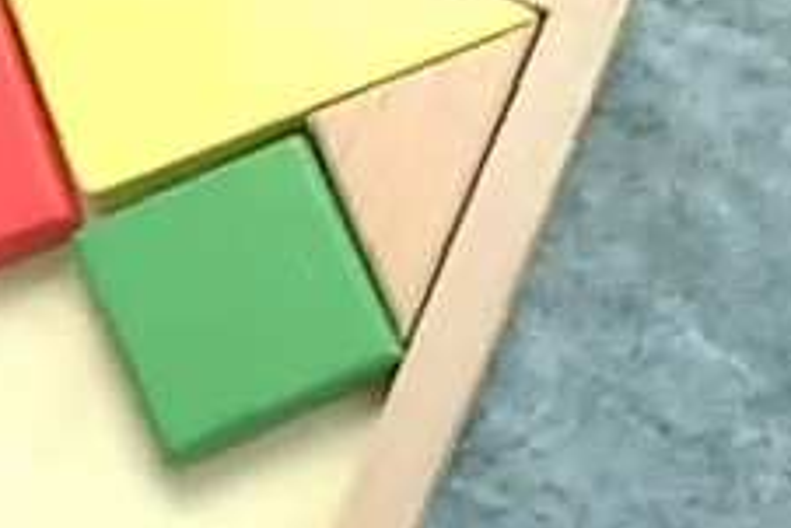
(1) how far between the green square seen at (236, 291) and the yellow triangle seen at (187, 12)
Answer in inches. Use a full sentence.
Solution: The straight-line distance between the green square seen at (236, 291) and the yellow triangle seen at (187, 12) is 1.6 in.
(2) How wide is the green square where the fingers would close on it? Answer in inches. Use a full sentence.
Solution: The real-world width of the green square is close to 1.4 in.
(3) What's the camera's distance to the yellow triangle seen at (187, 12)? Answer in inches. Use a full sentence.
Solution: The range from the camera to the yellow triangle seen at (187, 12) is 8.7 in.
